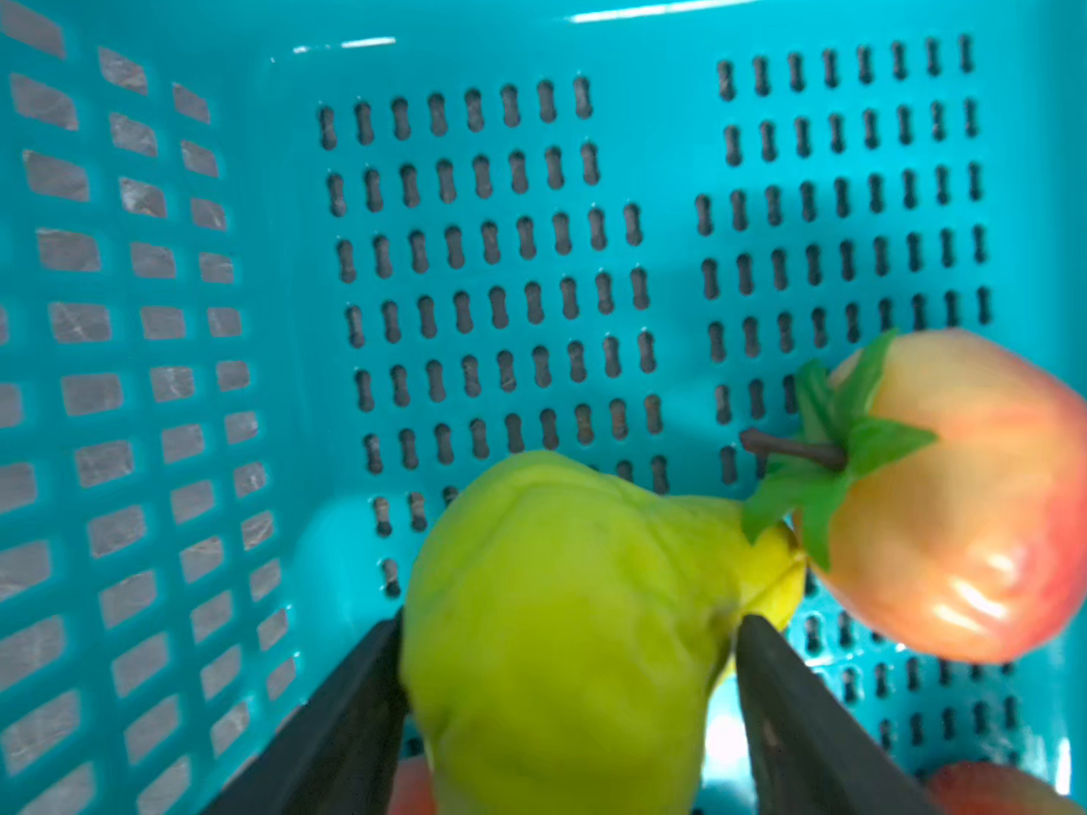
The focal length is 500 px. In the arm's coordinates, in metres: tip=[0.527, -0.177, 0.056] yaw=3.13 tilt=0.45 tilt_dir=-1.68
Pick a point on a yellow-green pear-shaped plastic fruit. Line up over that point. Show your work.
Yellow-green pear-shaped plastic fruit: pixel (580, 589)
Spot straight below the gripper: (556, 654)
Offset right in the image ~ 0.003 m
Offset up in the image ~ 0.021 m
Image right, in the arm's axes = (cos(yaw), sin(yaw)) = (cos(3.13), sin(3.13)) = (-1.000, 0.012)
Image up, in the arm's axes = (-sin(yaw), cos(yaw)) = (-0.012, -1.000)
Move = offset right * image right + offset up * image up = 0.003 * (-1.000, 0.012) + 0.021 * (-0.012, -1.000) = (-0.003, -0.021) m
Target = tip + move = (0.527, -0.177) + (-0.003, -0.021) = (0.524, -0.198) m
Length of the move = sqrt((-0.003)**2 + (-0.021)**2) = 0.021 m
Already lined up (within 0.02 m)? 0.021 >= 0.02, so no
